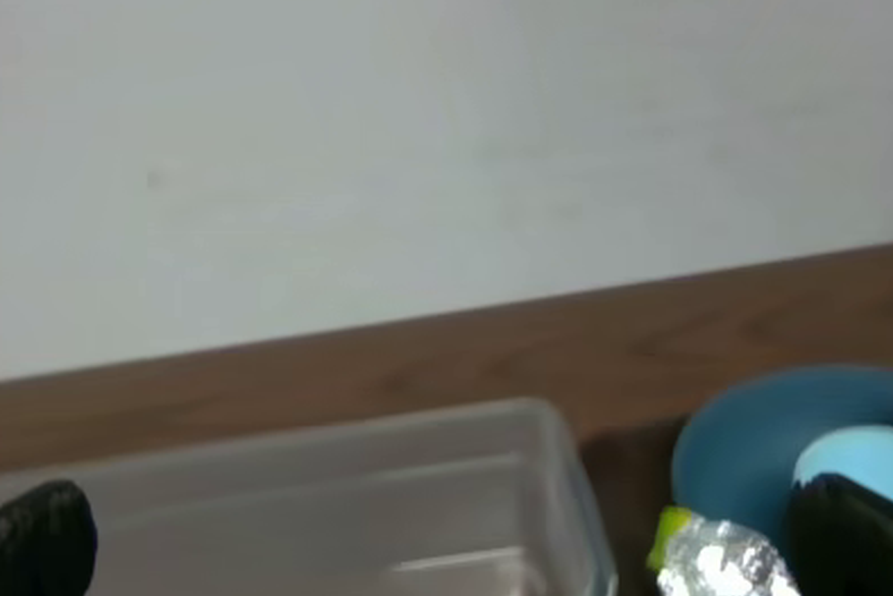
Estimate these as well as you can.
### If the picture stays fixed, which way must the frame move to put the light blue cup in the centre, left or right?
right

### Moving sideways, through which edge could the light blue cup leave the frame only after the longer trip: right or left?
left

